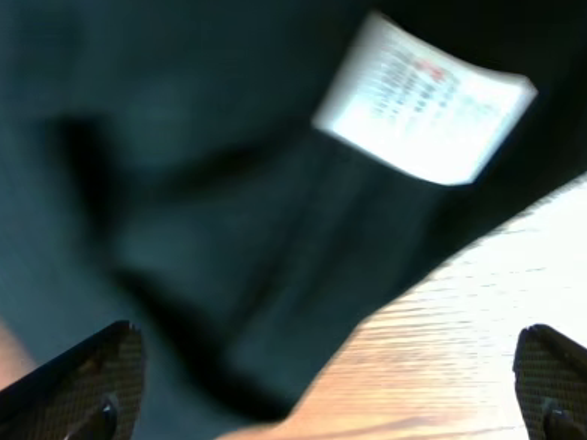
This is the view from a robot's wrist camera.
**If the black garment at (101,42) were pushed to the right in the image, would it end up nearer the photo's centre?**
yes

**Would a gripper entering from the right border of the photo reach the black garment at (101,42) sooner than one entering from the left border?**
no

